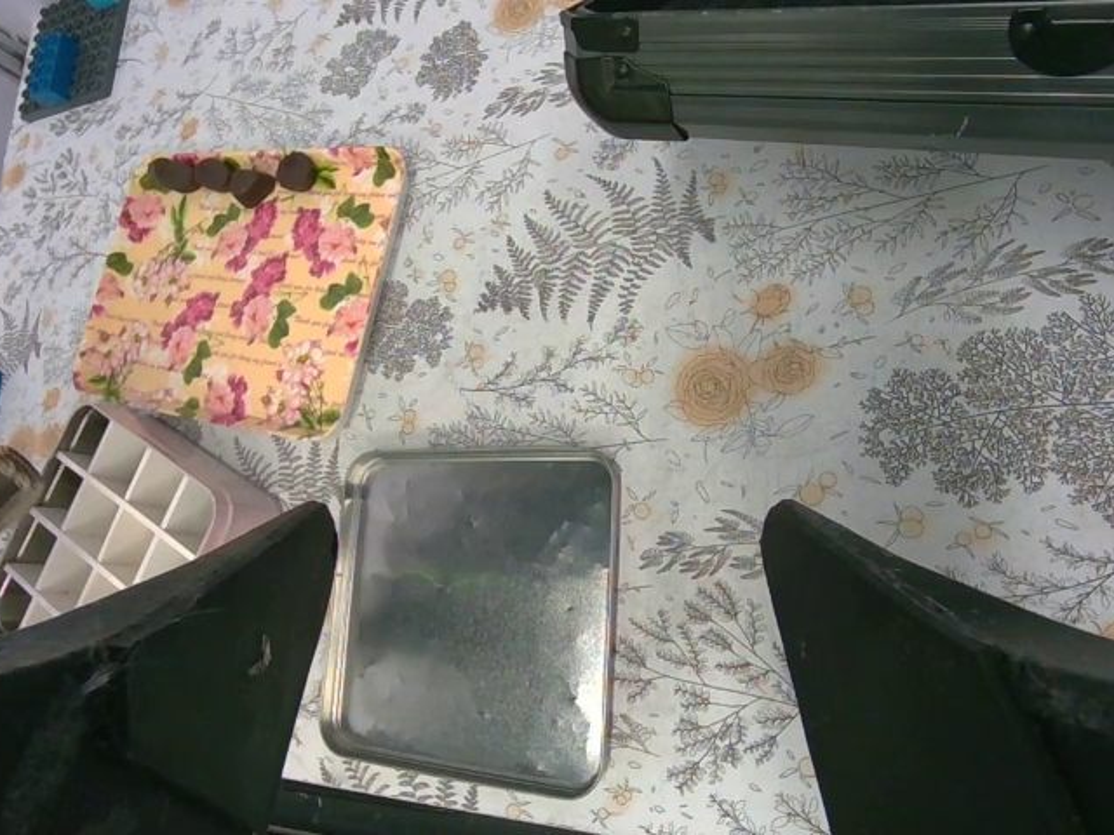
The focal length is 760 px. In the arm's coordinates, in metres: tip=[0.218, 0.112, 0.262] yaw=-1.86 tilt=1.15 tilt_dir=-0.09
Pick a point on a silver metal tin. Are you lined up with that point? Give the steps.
Silver metal tin: pixel (476, 583)
Spot straight below the gripper: (767, 570)
Error right in the image ≈ -0.169 m
Error up in the image ≈ -0.004 m
Image right, in the arm's axes = (cos(yaw), sin(yaw)) = (cos(-1.86), sin(-1.86)) = (-0.285, -0.958)
Image up, in the arm's axes = (-sin(yaw), cos(yaw)) = (0.958, -0.285)
Move = error right * image right + error up * image up = -0.169 * (-0.285, -0.958) + (-0.004) * (0.958, -0.285) = (0.044, 0.163) m
Target = tip + move = (0.218, 0.112) + (0.044, 0.163) = (0.262, 0.275) m
Distance to move = sqrt(0.044^2 + 0.163^2) = 0.169 m
Lined up (within 0.02 m)? 0.169 >= 0.02, so no
